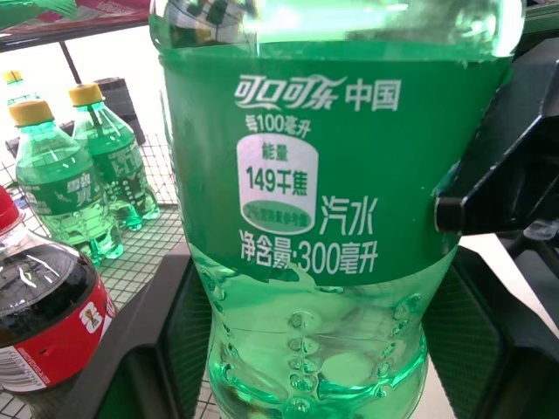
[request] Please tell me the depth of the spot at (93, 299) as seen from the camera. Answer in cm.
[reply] 17.0cm.
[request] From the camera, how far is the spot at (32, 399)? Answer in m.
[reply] 0.165m.
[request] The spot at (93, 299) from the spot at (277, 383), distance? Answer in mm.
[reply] 134mm.
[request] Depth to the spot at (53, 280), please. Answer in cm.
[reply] 15.8cm.
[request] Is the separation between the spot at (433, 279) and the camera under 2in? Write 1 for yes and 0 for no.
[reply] 0
